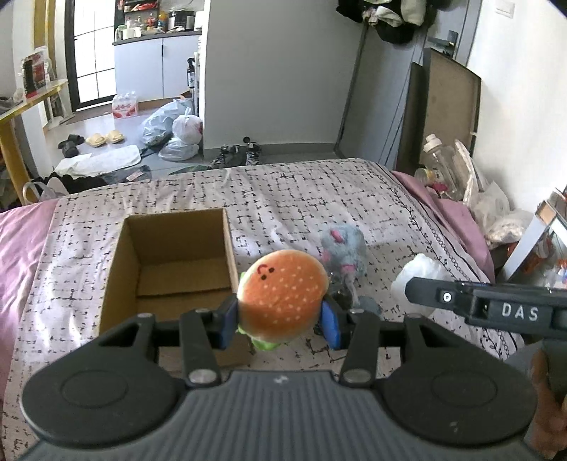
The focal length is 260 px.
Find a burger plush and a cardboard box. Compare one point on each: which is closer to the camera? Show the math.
Burger plush: at (282, 290), depth ≈ 13.4 cm
Cardboard box: at (174, 265), depth ≈ 39.1 cm
Compare the depths: 13.4 < 39.1
Answer: burger plush
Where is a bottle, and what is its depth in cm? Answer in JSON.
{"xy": [191, 60], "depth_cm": 134.5}
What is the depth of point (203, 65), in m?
1.157
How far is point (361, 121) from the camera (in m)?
1.475
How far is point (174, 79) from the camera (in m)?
2.035
